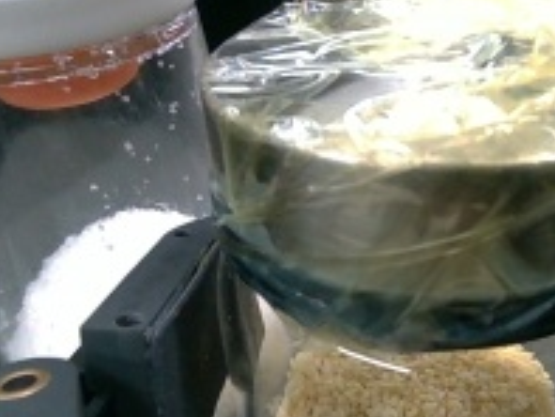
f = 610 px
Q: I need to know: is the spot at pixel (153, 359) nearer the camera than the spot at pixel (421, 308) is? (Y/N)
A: N
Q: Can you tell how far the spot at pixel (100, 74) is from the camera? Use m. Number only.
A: 0.105
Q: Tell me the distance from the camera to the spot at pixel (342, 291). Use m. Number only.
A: 0.048
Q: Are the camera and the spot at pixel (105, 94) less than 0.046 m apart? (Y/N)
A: N
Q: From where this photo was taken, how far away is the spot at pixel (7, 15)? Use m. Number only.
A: 0.095
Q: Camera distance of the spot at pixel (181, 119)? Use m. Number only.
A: 0.117
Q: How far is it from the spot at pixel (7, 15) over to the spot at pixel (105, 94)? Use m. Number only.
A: 0.018
